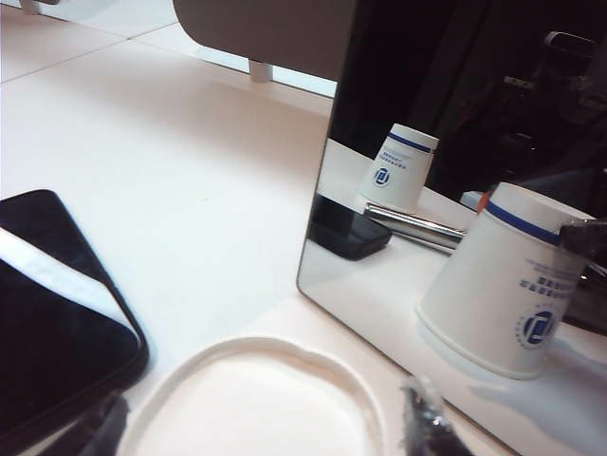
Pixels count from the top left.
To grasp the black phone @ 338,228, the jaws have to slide right.
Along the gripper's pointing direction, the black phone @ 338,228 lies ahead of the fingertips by one hundred fifteen millimetres.
